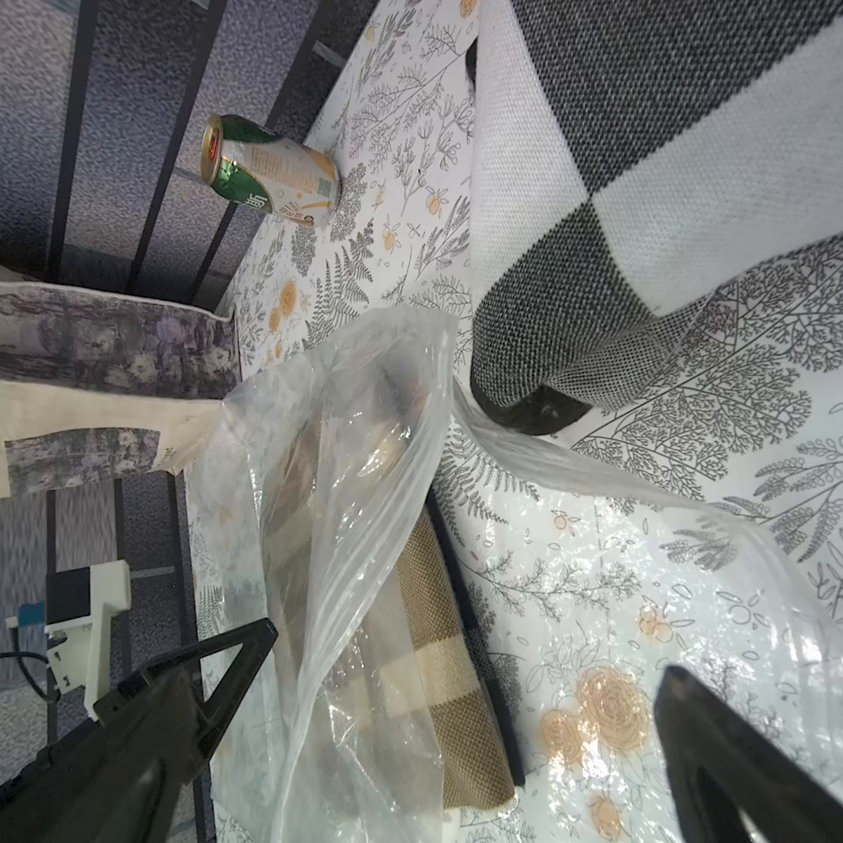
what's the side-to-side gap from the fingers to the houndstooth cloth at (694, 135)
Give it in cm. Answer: right: 8.7 centimeters
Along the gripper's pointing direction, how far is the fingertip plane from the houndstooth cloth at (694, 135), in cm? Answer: approximately 11.3 centimeters
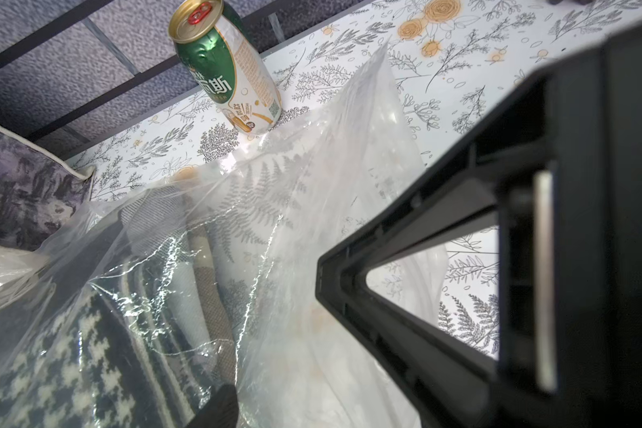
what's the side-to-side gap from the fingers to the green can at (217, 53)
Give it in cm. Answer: left: 9.1 centimeters
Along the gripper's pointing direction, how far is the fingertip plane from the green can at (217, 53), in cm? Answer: approximately 21.3 centimeters
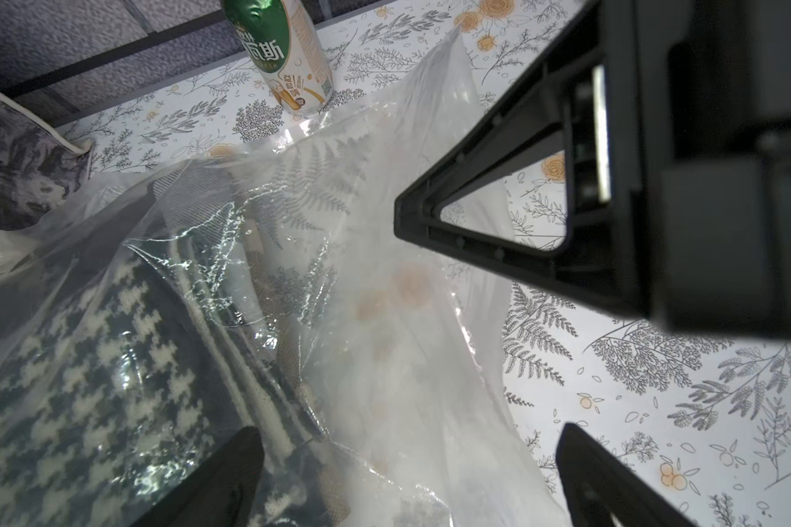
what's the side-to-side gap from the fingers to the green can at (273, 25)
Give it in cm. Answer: left: 10.5 centimeters
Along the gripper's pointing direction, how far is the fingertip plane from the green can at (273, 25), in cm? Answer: approximately 23.5 centimeters
